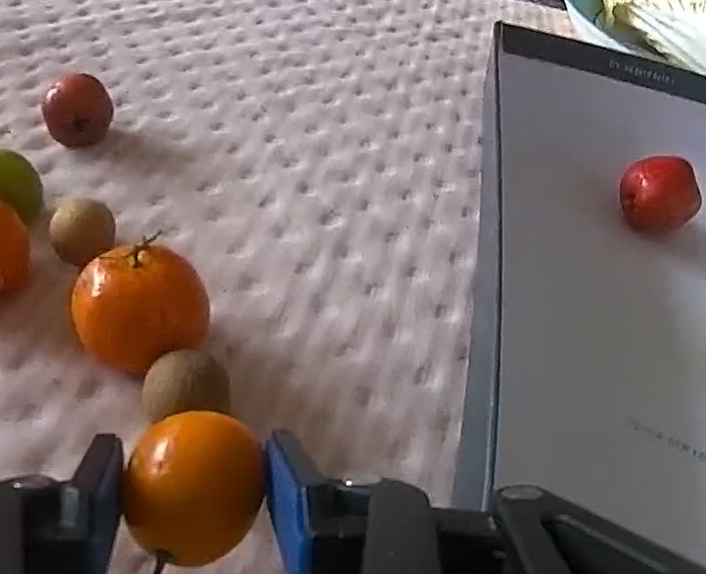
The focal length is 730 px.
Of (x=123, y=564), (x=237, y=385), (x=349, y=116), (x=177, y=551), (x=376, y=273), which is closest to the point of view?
(x=177, y=551)

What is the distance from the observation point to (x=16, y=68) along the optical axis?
0.344 metres

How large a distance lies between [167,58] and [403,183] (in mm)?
152

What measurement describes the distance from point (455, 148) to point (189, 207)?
0.131 meters

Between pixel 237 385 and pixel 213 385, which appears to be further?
pixel 237 385

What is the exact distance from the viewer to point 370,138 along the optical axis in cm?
33.3

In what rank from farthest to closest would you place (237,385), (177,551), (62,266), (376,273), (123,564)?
(376,273) > (62,266) > (237,385) > (123,564) > (177,551)

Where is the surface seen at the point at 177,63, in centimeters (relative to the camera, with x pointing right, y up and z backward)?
(-8.9, 11.8, -36.7)

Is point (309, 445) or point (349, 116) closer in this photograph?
point (309, 445)

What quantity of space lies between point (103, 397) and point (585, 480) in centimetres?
14.5

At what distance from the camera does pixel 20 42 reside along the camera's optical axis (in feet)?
1.196

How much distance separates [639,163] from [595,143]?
0.061 m

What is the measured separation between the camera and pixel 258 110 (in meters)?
0.340

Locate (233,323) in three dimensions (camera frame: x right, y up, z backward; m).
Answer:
(-0.038, -0.012, -0.236)

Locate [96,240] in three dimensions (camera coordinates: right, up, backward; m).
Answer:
(-0.086, 0.016, -0.237)

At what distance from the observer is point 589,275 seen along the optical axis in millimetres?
278

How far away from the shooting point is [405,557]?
79mm

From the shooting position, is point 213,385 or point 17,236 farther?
point 17,236

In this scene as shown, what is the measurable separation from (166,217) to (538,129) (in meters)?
0.189

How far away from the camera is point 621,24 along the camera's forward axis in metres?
0.470

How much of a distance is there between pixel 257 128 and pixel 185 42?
3.92 inches

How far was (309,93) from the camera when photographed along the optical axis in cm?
35.8

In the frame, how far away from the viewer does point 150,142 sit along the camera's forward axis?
0.307 metres
